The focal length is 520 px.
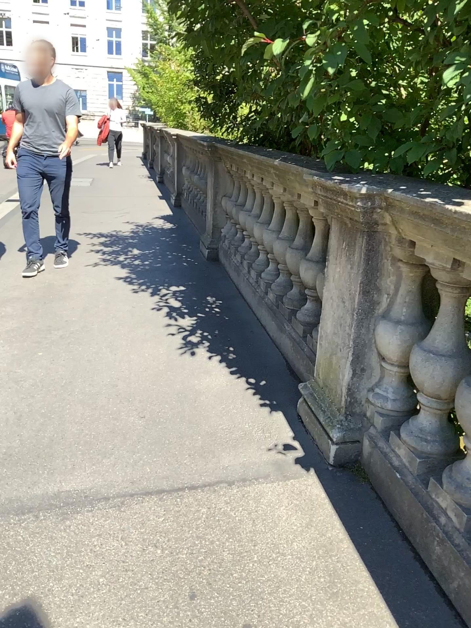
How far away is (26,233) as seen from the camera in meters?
4.29

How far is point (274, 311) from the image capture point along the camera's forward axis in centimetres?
313

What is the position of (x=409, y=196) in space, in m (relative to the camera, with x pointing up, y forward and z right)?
(0.34, 1.53, 0.51)

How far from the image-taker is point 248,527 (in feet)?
5.64

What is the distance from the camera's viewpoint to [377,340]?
1.93 m

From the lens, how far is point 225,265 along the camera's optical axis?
4.63m

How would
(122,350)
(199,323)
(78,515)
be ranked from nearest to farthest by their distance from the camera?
(78,515) < (122,350) < (199,323)

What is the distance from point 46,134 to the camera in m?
4.12

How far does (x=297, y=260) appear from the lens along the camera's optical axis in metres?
2.91

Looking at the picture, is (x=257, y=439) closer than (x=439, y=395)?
No

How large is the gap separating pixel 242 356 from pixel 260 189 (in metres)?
1.26

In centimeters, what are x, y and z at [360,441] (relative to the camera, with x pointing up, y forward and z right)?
(-48, 195, 46)

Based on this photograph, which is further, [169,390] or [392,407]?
[169,390]

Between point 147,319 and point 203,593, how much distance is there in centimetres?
216

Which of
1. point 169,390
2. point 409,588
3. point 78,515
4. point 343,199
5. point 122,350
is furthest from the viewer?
point 122,350

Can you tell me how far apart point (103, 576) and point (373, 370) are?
1140mm

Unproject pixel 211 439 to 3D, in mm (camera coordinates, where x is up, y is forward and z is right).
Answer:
(-529, 2184, -107)

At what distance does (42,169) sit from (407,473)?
11.9ft

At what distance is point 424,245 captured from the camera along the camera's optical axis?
156 centimetres

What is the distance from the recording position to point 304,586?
1506 mm

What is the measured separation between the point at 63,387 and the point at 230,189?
2.47 m

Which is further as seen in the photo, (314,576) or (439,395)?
(439,395)

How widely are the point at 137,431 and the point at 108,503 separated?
1.42 feet
